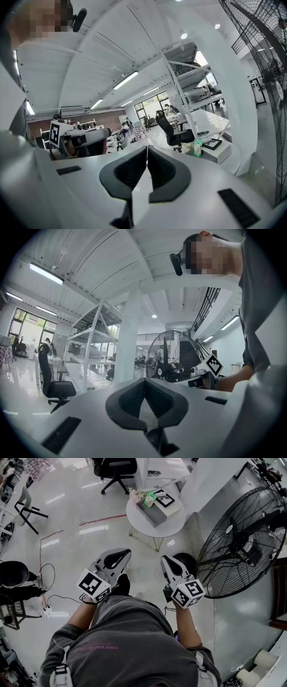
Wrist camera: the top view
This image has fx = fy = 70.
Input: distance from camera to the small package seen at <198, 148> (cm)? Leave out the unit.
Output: 47.9
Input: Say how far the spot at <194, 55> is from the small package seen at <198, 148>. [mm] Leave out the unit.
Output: 1533
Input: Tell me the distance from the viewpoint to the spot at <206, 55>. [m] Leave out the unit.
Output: 0.509
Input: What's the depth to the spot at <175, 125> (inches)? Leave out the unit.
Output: 95.4
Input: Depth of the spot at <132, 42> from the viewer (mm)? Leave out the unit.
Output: 1411
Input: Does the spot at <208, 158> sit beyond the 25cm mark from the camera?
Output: Yes.
